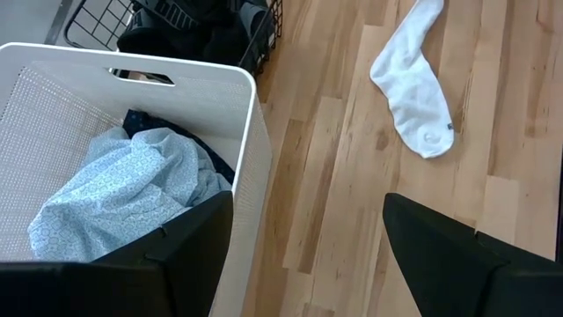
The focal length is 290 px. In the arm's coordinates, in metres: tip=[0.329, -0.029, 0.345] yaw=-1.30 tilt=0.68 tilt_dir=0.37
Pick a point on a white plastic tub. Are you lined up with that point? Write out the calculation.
White plastic tub: pixel (251, 132)
Spot straight below the gripper: (309, 245)
Offset right in the image ≈ -0.051 m
Offset up in the image ≈ 0.093 m
Image right, in the arm's axes = (cos(yaw), sin(yaw)) = (cos(-1.30), sin(-1.30)) = (0.267, -0.964)
Image up, in the arm's axes = (-sin(yaw), cos(yaw)) = (0.964, 0.267)
Move = offset right · image right + offset up · image up = -0.051 · (0.267, -0.964) + 0.093 · (0.964, 0.267) = (0.076, 0.074) m
Goal = tip + move = (0.329, -0.029) + (0.076, 0.074) = (0.405, 0.045) m
Distance to move = √(0.076² + 0.074²) = 0.106 m
Lined up (within 0.02 m)? 0.106 ≥ 0.02, so no
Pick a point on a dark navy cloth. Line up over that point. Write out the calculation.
Dark navy cloth: pixel (144, 122)
Spot straight below the gripper: (309, 245)
Offset right in the image ≈ -0.230 m
Offset up in the image ≈ 0.167 m
Image right, in the arm's axes = (cos(yaw), sin(yaw)) = (cos(-1.30), sin(-1.30)) = (0.267, -0.964)
Image up, in the arm's axes = (-sin(yaw), cos(yaw)) = (0.964, 0.267)
Move = offset right · image right + offset up · image up = -0.230 · (0.267, -0.964) + 0.167 · (0.964, 0.267) = (0.100, 0.266) m
Goal = tip + move = (0.329, -0.029) + (0.100, 0.266) = (0.429, 0.237) m
Distance to move = √(0.100² + 0.266²) = 0.284 m
Lined up before moving (within 0.02 m)? 0.284 ≥ 0.02, so no
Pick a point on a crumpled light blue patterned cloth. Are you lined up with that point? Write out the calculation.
Crumpled light blue patterned cloth: pixel (123, 194)
Spot straight below the gripper: (309, 245)
Offset right in the image ≈ -0.177 m
Offset up in the image ≈ 0.041 m
Image right, in the arm's axes = (cos(yaw), sin(yaw)) = (cos(-1.30), sin(-1.30)) = (0.267, -0.964)
Image up, in the arm's axes = (-sin(yaw), cos(yaw)) = (0.964, 0.267)
Move = offset right · image right + offset up · image up = -0.177 · (0.267, -0.964) + 0.041 · (0.964, 0.267) = (-0.008, 0.182) m
Goal = tip + move = (0.329, -0.029) + (-0.008, 0.182) = (0.321, 0.153) m
Distance to move = √((-0.008)² + 0.182²) = 0.182 m
Lined up (within 0.02 m)? 0.182 ≥ 0.02, so no
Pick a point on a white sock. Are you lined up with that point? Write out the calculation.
White sock: pixel (413, 79)
Spot straight below the gripper: (309, 245)
Offset right in the image ≈ 0.173 m
Offset up in the image ≈ 0.249 m
Image right, in the arm's axes = (cos(yaw), sin(yaw)) = (cos(-1.30), sin(-1.30)) = (0.267, -0.964)
Image up, in the arm's axes = (-sin(yaw), cos(yaw)) = (0.964, 0.267)
Move = offset right · image right + offset up · image up = 0.173 · (0.267, -0.964) + 0.249 · (0.964, 0.267) = (0.286, -0.100) m
Goal = tip + move = (0.329, -0.029) + (0.286, -0.100) = (0.615, -0.129) m
Distance to move = √(0.286² + (-0.100)²) = 0.303 m
Lined up (within 0.02 m)? 0.303 ≥ 0.02, so no
